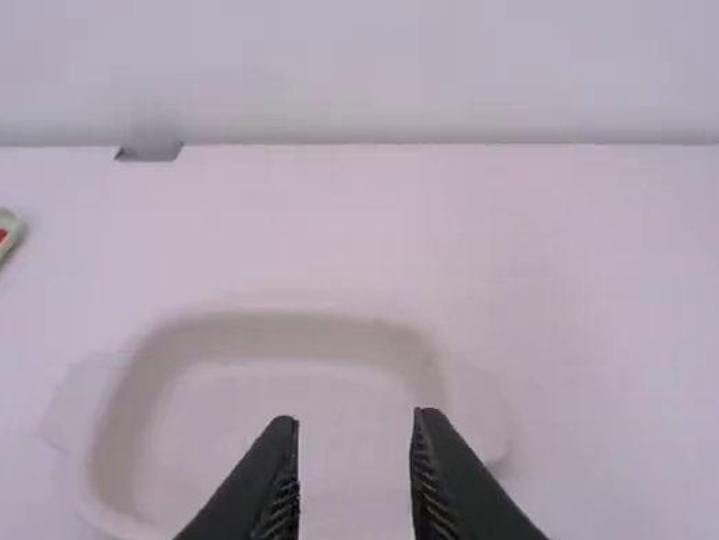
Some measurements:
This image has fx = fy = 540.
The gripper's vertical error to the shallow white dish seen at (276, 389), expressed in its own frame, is 15.4 cm down.
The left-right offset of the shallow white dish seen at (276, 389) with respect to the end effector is 5.0 cm left.
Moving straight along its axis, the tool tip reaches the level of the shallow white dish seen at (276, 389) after 19.1 cm.
